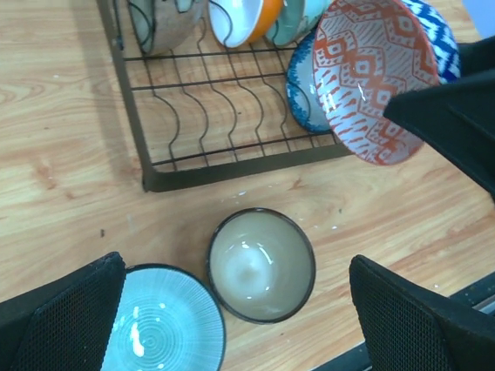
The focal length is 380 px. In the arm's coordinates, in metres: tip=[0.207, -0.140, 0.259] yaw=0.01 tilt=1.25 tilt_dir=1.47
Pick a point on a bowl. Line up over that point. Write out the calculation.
Bowl: pixel (260, 266)
Going straight down, the gripper lands at: (168, 308)
Offset right in the picture ≈ 0.102 m
Offset up in the picture ≈ 0.055 m
Picture right, in the arm's axes = (cos(yaw), sin(yaw)) = (cos(0.01), sin(0.01)) = (1.000, 0.010)
Picture up, in the arm's axes = (-sin(yaw), cos(yaw)) = (-0.010, 1.000)
Move = offset right × picture right + offset up × picture up = 0.102 × (1.000, 0.010) + 0.055 × (-0.010, 1.000) = (0.101, 0.056) m
Goal = tip + move = (0.207, -0.140) + (0.101, 0.056) = (0.308, -0.084) m
Distance to move = √(0.101² + 0.056²) = 0.115 m
Lined up before moving (within 0.02 m)? 0.115 ≥ 0.02, so no
